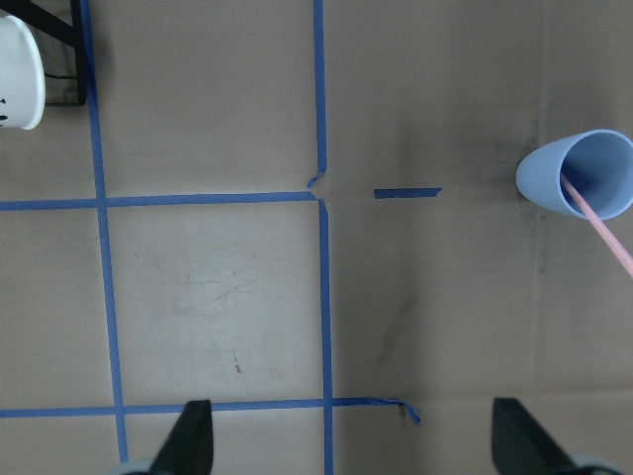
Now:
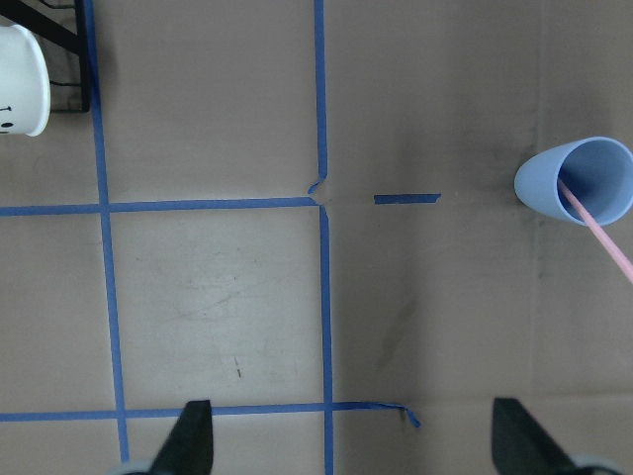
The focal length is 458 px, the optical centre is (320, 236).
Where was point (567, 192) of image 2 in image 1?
[568, 186]
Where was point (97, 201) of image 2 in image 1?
[94, 195]
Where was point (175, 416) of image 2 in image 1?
[174, 413]
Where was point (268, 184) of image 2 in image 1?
[267, 178]
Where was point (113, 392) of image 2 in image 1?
[111, 388]
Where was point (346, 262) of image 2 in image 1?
[346, 257]
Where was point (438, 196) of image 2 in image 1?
[439, 190]
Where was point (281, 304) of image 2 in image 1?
[280, 299]
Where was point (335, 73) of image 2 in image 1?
[335, 66]
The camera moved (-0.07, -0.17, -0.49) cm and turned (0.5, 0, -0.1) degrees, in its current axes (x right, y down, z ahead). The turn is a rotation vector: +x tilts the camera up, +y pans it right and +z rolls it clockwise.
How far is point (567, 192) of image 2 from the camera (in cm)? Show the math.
In image 1: (568, 186)
Lens distortion: small
Without the rotation = (568, 186) rotated by (-0.5, 0, 0.1) degrees = (568, 190)
Shift in y = 190 - 192 = -2 px, too small to triangulate
Depth ≈ 46.1 cm
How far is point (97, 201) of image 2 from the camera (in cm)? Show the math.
In image 1: (94, 195)
Lens distortion: small
Without the rotation = (94, 195) rotated by (-0.5, 0, 0.1) degrees = (94, 199)
Shift in x = 94 - 97 = -3 px, too small to triangulate
Depth ≈ 49.7 cm
